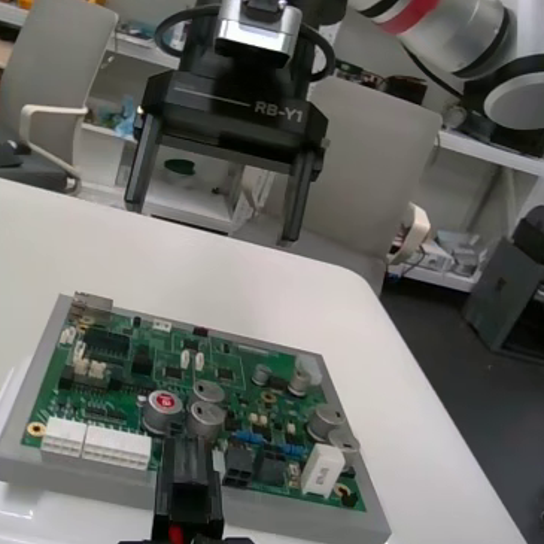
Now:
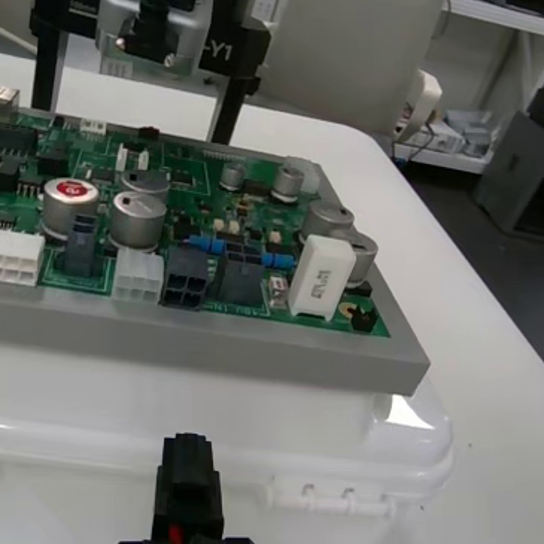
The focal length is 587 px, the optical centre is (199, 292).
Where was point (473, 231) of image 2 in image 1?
[461, 347]
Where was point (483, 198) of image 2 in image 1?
[472, 316]
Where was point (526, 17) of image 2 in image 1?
[509, 154]
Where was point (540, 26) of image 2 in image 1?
[521, 163]
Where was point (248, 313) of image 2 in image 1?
[275, 492]
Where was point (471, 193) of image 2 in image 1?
[460, 310]
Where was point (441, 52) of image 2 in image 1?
[432, 179]
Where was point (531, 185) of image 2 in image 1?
[515, 306]
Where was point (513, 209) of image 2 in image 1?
[499, 327]
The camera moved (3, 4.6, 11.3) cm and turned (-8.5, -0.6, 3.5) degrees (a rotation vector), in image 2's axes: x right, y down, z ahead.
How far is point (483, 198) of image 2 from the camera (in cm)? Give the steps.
In image 1: (472, 316)
Lens distortion: small
Without the rotation = (472, 316) rotated by (8.5, 0.6, -3.5) degrees = (480, 211)
Disparity in y = 211 - 198 = 13 px
Pixels from centre = 211 - 292 = -81 px
Depth = (focal length * move down - pixels from centre * move ahead) / disparity = (587 * 4.6 - (-81) * 11.3) / 13 = (2700.2 - (-915.3)) / 13 = 3615.5 / 13 = 278.1 cm
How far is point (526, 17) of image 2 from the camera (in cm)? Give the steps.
In image 1: (509, 154)
Lens distortion: too large to triangulate
Estimated depth: about 240.5 cm
